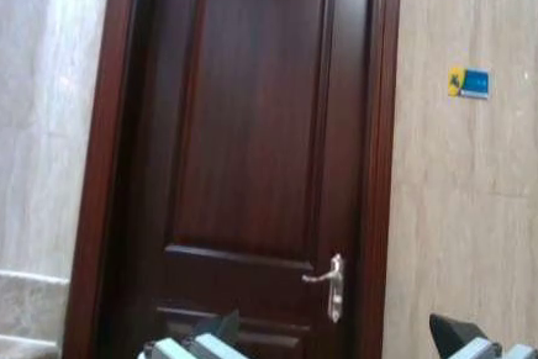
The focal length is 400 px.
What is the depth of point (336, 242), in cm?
115.2
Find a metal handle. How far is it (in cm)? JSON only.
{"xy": [336, 275], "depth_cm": 113.1}
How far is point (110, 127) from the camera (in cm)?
102.7
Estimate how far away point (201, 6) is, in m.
1.205
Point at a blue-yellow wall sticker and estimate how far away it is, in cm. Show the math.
Position in the image: (467, 82)
Edges: (448, 82), (489, 84)
Size in the image = sqrt((489 - 448)^2 + (84 - 82)^2) = 41 px
Real size ≈ 11.9 cm
Depth = focal length * real size / size in the image = 400 * 11.9 / 41 = 116.1 cm
